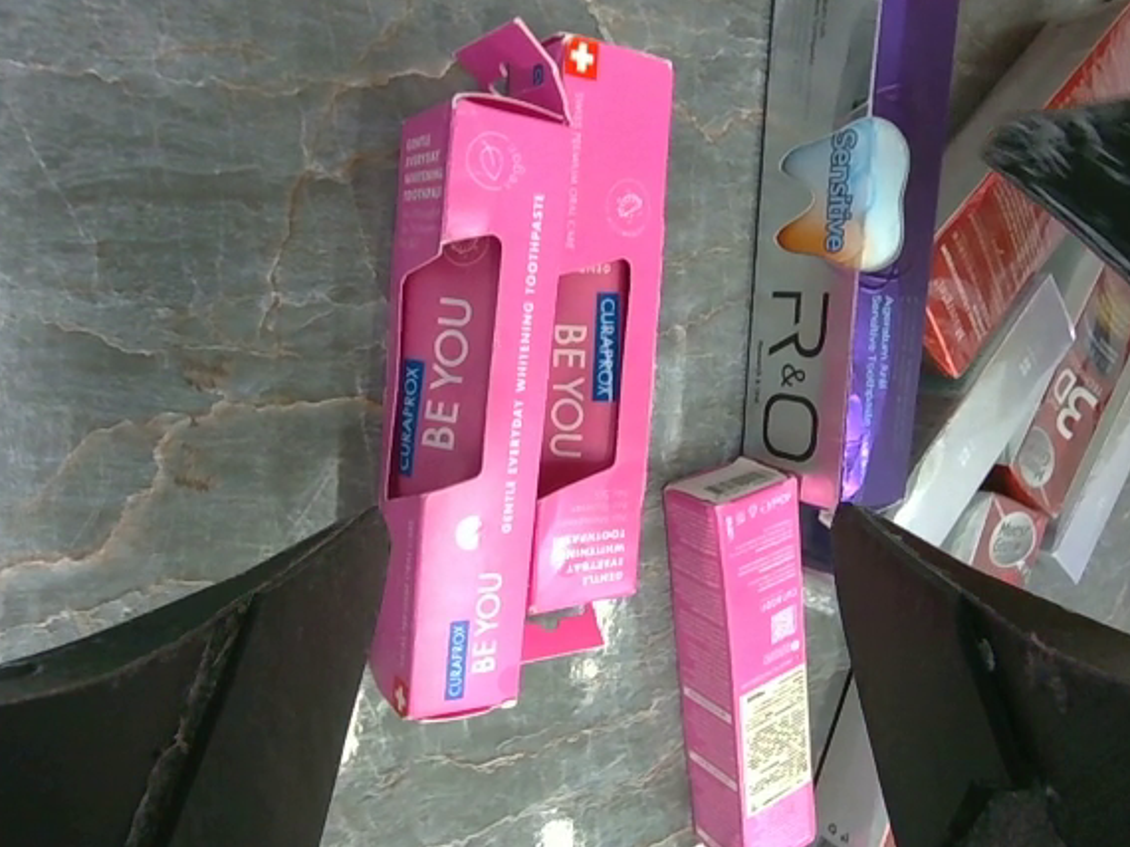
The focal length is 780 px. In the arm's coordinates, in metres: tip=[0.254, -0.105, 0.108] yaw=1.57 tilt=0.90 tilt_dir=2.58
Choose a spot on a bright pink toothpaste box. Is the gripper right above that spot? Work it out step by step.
Bright pink toothpaste box: pixel (478, 233)
Going straight down, the gripper lands at: (476, 473)
Offset right in the image ≈ 0.001 m
Offset up in the image ≈ 0.060 m
Image right, in the arm's axes = (cos(yaw), sin(yaw)) = (cos(1.57), sin(1.57)) = (0.001, 1.000)
Image up, in the arm's axes = (-sin(yaw), cos(yaw)) = (-1.000, 0.001)
Move = offset right × image right + offset up × image up = 0.001 × (0.001, 1.000) + 0.060 × (-1.000, 0.001) = (-0.060, 0.001) m
New position = tip + move = (0.254, -0.105) + (-0.060, 0.001) = (0.194, -0.104) m
Length of the move = √((-0.060)² + 0.001²) = 0.060 m
Lined up (within 0.02 m)? 0.060 ≥ 0.02, so no
